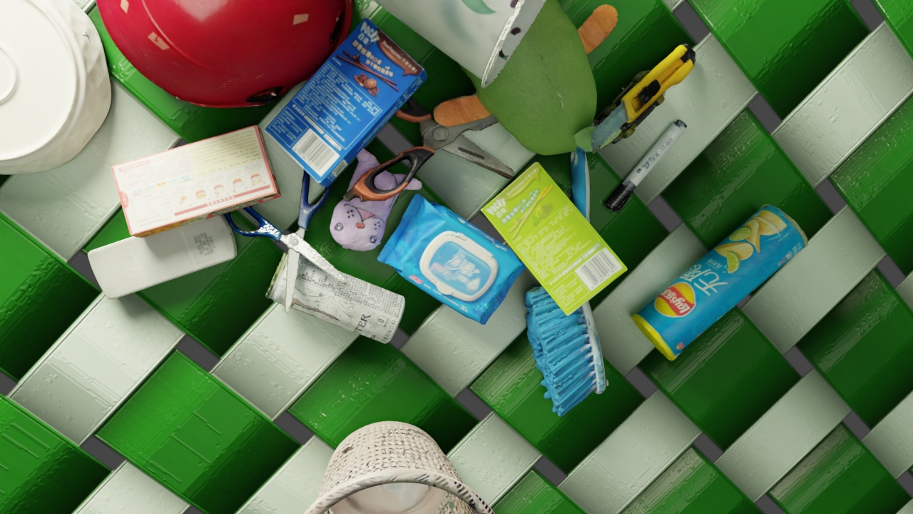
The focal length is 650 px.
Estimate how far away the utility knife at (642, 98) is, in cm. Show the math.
Edges: (689, 46), (591, 150)
Real span across the view ≈ 15.2 cm
Span in the image = √((689 − 591)² + (150 − 46)²) = 143 px
Depth = focal length × real span / span in the image = 650 × 15.2 / 143 = 69.1 cm
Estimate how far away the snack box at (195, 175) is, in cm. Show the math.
Edges: (120, 203), (269, 160)
Real span across the view ≈ 16.3 cm
Span in the image = √((269 − 120)² + (203 − 160)²) = 155 px
Depth = focal length × real span / span in the image = 650 × 16.3 / 155 = 68.4 cm
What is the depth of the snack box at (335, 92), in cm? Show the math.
Edges: (397, 44), (294, 159)
Real span across the view ≈ 15.9 cm
Span in the image = √((397 − 294)² + (159 − 44)²) = 154 px
Depth = focal length × real span / span in the image = 650 × 15.9 / 154 = 67.1 cm
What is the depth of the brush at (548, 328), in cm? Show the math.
Edges: (577, 148), (598, 394)
Real span across the view ≈ 29.2 cm
Span in the image = √((598 − 577)² + (394 − 148)²) = 247 px
Depth = focal length × real span / span in the image = 650 × 29.2 / 247 = 76.8 cm
